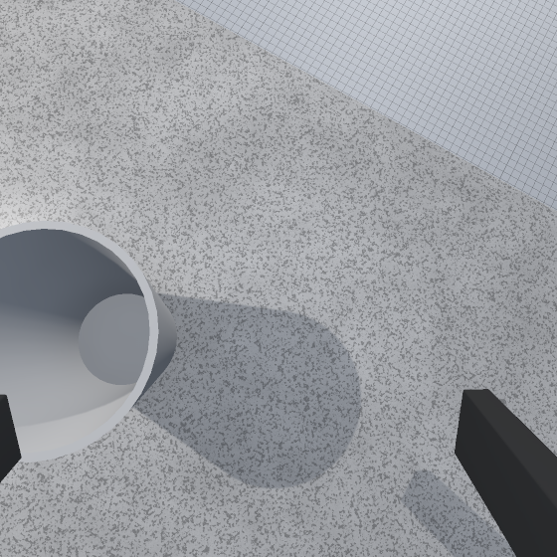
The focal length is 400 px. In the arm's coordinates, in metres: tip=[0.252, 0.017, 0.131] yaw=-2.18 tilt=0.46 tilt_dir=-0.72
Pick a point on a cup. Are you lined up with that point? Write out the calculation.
Cup: at (75, 335)
Going straight down, the gripper lands at: (249, 374)
Error right in the picture ≈ -0.097 m
Error up in the picture ≈ 0.024 m
Picture right, in the arm's axes = (cos(yaw), sin(yaw)) = (cos(-2.18), sin(-2.18)) = (-0.572, -0.820)
Picture up, in the arm's axes = (-sin(yaw), cos(yaw)) = (0.820, -0.572)
Move = error right * picture right + error up * picture up = -0.097 * (-0.572, -0.820) + 0.024 * (0.820, -0.572) = (0.075, 0.066) m
Target = tip + move = (0.252, 0.017) + (0.075, 0.066) = (0.327, 0.083) m
Length of the move = sqrt(0.075^2 + 0.066^2) = 0.100 m
Lined up (within 0.02 m)? 0.100 >= 0.02, so no
